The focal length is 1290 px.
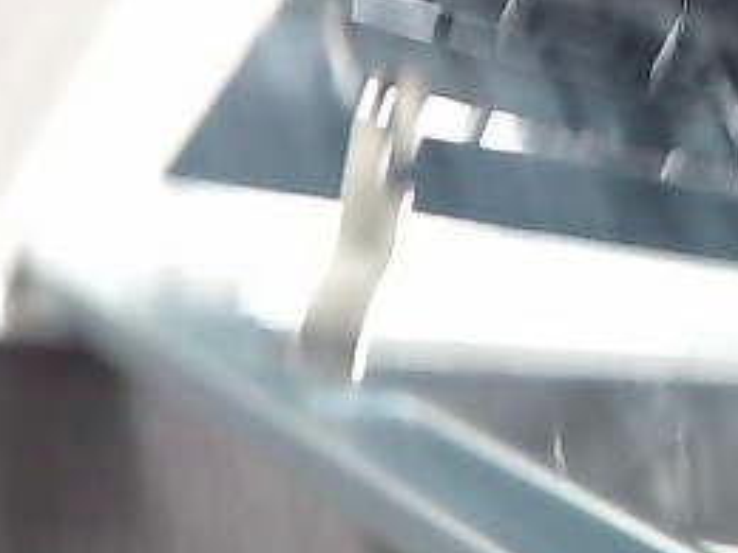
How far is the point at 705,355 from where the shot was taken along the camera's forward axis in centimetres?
32.7

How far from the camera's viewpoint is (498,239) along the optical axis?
0.280m

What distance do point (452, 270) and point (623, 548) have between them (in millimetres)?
149

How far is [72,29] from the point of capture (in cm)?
16.4

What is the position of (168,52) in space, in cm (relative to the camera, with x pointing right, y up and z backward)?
(-2.4, 2.7, -16.6)

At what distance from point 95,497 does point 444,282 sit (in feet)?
0.273

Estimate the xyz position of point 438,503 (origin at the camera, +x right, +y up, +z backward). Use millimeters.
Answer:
(7, -23, -131)

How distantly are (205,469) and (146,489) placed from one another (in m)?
0.015

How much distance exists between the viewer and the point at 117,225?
19.7 cm

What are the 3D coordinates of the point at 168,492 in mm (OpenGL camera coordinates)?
(-40, -44, -263)

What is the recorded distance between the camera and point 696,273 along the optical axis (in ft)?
1.047

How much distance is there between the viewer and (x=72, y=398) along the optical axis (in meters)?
0.263

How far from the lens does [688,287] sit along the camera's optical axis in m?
0.319

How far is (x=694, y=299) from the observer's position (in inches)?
12.62

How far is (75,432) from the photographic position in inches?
10.19

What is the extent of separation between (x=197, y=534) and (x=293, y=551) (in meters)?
0.022
